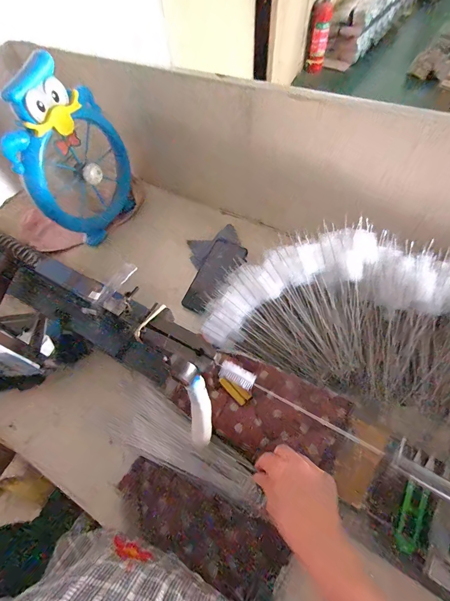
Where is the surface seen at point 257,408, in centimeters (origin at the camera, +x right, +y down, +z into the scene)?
(4.5, 15.3, 41.5)

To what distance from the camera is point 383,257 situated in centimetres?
42.4

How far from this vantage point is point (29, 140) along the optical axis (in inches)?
19.72

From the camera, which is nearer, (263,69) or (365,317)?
(365,317)

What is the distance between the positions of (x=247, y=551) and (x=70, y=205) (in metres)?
0.67

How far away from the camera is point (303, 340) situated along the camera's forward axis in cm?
46.3

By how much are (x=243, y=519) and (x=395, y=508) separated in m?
0.19

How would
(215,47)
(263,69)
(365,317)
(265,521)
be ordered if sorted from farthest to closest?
(263,69) → (215,47) → (365,317) → (265,521)

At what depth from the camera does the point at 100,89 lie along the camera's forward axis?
1.925 ft

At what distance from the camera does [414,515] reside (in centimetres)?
35.0

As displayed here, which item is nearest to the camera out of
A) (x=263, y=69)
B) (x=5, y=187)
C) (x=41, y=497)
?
(x=41, y=497)

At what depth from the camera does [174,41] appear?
142.9 centimetres

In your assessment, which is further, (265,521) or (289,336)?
(289,336)

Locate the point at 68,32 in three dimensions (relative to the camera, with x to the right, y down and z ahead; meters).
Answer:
(-0.488, -0.832, 0.931)

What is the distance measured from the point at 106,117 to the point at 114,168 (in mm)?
103

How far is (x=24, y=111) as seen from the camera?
0.47 meters

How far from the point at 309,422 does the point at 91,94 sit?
698 millimetres

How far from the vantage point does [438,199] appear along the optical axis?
46.0 cm

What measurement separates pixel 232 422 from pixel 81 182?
0.56 m

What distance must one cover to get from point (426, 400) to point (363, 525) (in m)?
0.20

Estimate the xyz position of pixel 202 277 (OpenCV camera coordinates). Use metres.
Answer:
(-0.046, -0.046, 0.598)

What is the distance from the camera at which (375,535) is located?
1.125 ft

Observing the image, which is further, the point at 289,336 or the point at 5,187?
the point at 5,187
